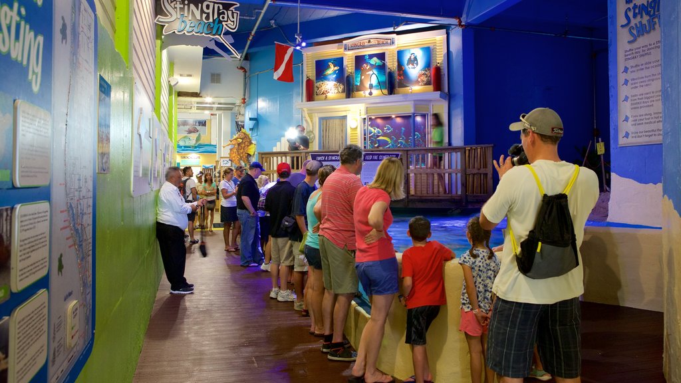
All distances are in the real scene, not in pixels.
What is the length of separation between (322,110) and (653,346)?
15.5 m

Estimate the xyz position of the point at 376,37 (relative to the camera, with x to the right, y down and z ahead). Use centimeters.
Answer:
(127, -541, 1745)

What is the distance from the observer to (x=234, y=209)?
1058 centimetres

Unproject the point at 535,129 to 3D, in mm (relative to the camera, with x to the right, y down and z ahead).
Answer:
(973, -308, 2486)

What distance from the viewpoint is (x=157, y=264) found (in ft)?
24.2

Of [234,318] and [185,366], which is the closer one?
[185,366]

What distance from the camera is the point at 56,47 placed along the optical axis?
137 centimetres

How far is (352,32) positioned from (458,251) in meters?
13.2

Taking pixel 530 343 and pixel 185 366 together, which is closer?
pixel 530 343

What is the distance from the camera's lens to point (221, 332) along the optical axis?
521cm

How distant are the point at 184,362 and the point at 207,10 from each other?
5388mm

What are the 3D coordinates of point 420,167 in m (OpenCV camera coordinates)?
(2.23, -0.66, 13.82)

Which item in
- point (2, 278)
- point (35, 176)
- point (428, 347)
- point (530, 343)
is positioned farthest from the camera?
point (428, 347)

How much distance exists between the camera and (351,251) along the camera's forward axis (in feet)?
13.5

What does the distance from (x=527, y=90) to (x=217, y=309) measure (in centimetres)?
1398

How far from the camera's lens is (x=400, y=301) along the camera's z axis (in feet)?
12.1

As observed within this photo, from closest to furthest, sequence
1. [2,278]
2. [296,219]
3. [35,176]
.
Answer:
[2,278] < [35,176] < [296,219]

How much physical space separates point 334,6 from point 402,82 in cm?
551

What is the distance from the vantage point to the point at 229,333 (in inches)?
204

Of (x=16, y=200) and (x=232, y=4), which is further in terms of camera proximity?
(x=232, y=4)

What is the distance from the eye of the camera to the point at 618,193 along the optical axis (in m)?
6.88

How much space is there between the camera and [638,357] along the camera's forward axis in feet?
13.8

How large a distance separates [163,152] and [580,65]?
14.5 m
